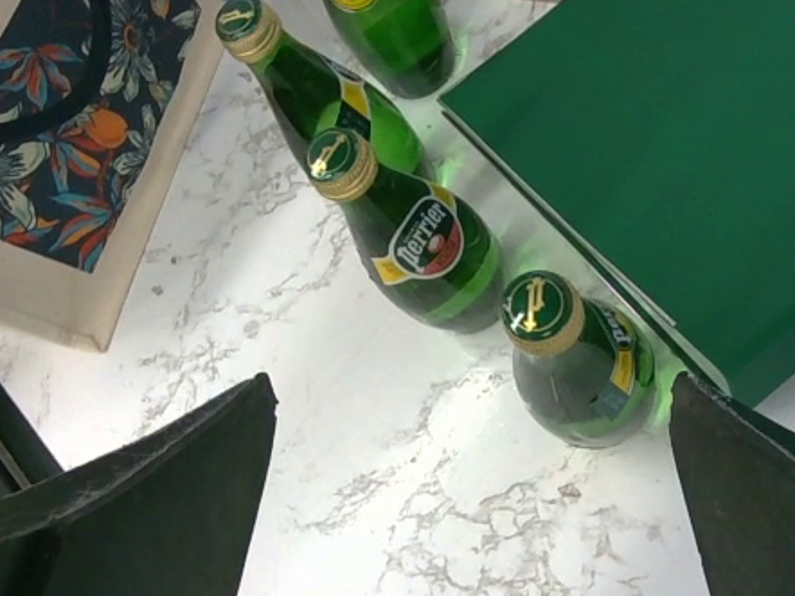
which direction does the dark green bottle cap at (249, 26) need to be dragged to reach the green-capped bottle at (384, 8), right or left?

right

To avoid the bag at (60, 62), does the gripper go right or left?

right

